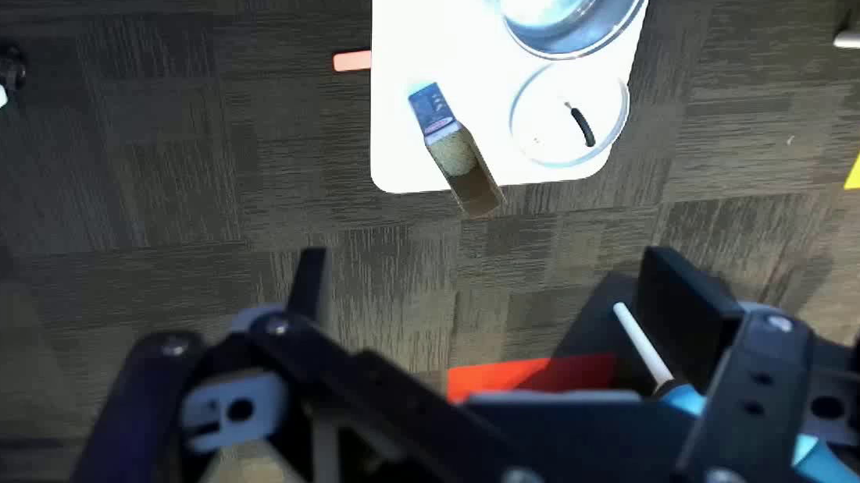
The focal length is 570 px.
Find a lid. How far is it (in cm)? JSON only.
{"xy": [572, 101], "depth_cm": 79.0}
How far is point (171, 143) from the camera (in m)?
1.413
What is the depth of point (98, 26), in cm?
125.3
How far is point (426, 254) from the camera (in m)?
1.681
